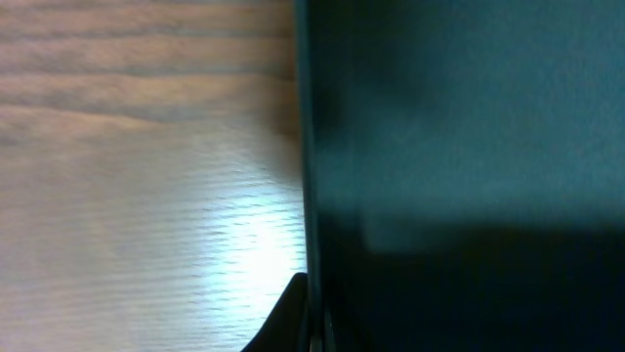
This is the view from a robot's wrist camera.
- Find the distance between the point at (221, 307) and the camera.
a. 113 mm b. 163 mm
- b.
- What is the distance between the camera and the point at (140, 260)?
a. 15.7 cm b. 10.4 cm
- a.
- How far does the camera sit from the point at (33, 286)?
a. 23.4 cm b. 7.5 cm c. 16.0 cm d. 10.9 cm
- c.
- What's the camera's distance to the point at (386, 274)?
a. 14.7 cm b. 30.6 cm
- a.
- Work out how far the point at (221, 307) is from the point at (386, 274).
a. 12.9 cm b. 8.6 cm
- b.
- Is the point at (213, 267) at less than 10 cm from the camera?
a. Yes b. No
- b.
